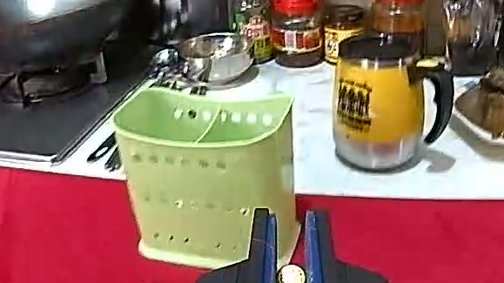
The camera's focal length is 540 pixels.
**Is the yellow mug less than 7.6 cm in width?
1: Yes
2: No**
2

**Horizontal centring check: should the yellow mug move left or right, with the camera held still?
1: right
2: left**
2

